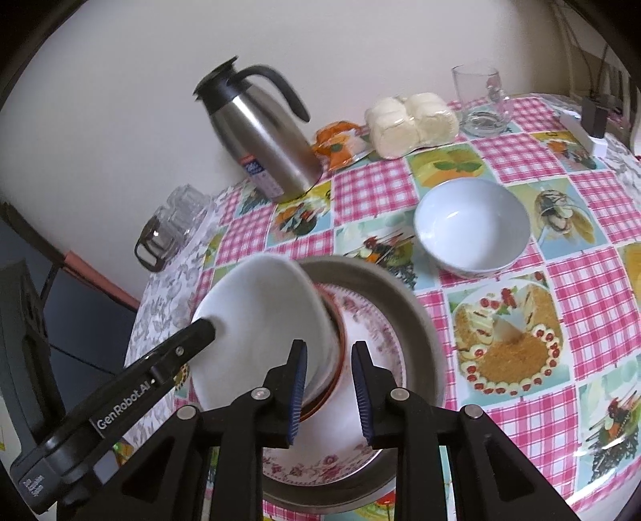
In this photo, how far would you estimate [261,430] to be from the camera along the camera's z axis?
6.5 centimetres

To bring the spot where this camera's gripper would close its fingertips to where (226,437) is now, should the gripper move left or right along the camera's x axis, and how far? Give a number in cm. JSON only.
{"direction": "left", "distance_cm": 2.9}

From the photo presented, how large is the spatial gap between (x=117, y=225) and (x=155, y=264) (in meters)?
0.486

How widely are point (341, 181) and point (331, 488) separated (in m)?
0.410

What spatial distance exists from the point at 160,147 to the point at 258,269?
659mm

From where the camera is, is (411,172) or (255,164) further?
(255,164)

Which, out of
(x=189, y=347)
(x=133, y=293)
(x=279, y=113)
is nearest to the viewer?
(x=189, y=347)

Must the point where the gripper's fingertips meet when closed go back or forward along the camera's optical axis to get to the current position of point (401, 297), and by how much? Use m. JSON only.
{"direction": "forward", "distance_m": 0.057}

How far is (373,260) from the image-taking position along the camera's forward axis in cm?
28.6

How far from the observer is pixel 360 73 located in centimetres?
37.3

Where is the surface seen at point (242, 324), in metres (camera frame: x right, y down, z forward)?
(-0.059, 0.030, 0.169)

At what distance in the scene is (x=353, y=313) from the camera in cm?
21.4

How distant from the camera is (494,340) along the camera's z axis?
7.13 inches

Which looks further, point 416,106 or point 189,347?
point 416,106

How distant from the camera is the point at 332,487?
13.7cm

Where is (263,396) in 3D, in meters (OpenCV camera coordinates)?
(-0.021, 0.038, 0.075)

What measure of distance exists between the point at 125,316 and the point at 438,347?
164.3 cm

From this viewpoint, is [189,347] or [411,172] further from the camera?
[411,172]

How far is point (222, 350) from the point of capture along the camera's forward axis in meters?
0.161

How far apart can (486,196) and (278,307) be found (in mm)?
231

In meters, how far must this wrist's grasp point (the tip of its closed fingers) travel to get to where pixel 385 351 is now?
0.077

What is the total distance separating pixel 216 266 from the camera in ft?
1.439

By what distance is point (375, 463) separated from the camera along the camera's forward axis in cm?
13.7

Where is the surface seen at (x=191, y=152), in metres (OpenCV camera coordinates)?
(-0.364, -0.356, 0.533)

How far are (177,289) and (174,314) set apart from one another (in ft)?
0.229

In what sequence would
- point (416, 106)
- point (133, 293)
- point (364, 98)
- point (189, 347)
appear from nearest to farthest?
point (189, 347) < point (416, 106) < point (364, 98) < point (133, 293)

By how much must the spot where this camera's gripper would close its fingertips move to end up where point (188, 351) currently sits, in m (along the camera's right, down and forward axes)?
(-0.088, 0.007, 0.006)
